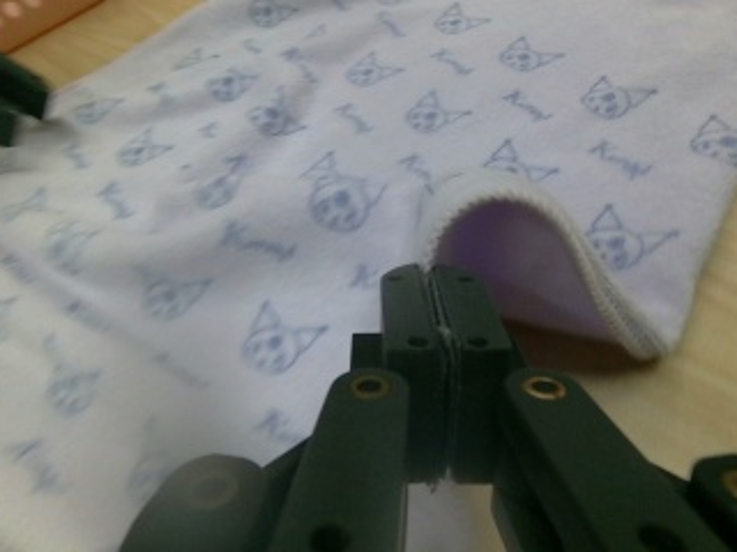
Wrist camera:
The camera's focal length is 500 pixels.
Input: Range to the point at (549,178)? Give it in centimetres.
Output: 18.0 centimetres
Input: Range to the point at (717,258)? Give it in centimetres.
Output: 16.6 centimetres
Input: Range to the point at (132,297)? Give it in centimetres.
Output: 19.1 centimetres
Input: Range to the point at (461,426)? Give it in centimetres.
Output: 7.9 centimetres
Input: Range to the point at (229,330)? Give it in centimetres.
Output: 17.4 centimetres
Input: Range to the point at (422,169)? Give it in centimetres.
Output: 19.9 centimetres
